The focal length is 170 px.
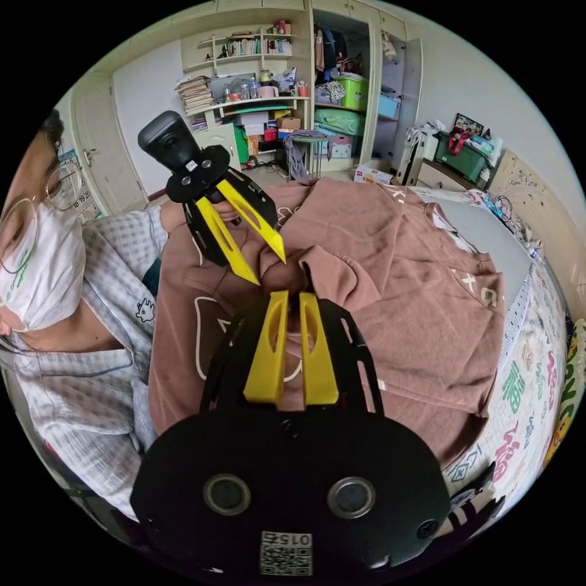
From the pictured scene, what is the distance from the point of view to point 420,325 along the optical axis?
0.191 m

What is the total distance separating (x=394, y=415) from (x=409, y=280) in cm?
18.7

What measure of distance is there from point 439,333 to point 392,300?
8.6 centimetres

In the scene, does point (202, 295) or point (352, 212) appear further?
point (352, 212)

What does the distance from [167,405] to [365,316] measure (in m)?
0.261

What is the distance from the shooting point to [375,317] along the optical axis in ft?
0.653

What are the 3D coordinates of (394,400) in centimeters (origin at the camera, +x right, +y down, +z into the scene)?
(10.9, 11.1, 14.9)

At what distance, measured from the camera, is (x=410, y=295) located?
21.4 centimetres

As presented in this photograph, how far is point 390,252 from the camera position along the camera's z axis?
0.252 metres

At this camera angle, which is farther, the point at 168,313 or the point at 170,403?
the point at 168,313

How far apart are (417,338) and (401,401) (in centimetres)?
8.1

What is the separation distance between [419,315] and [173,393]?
0.322m

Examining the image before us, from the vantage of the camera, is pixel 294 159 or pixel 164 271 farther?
pixel 294 159

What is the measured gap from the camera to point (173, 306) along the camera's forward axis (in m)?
0.208

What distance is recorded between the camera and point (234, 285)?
0.710ft

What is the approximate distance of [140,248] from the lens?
1.101 ft

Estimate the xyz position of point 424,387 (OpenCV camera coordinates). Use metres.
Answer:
(0.150, 0.104, 0.149)

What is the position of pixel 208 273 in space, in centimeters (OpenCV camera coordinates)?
(-12.1, -3.3, 22.8)

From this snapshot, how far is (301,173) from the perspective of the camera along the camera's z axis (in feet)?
5.220

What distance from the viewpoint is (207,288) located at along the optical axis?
0.221 meters

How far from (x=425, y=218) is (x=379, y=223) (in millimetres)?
191

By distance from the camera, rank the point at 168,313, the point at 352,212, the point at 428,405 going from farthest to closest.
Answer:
the point at 352,212 → the point at 168,313 → the point at 428,405

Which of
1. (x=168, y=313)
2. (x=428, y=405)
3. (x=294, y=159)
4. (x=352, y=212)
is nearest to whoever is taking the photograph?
(x=428, y=405)
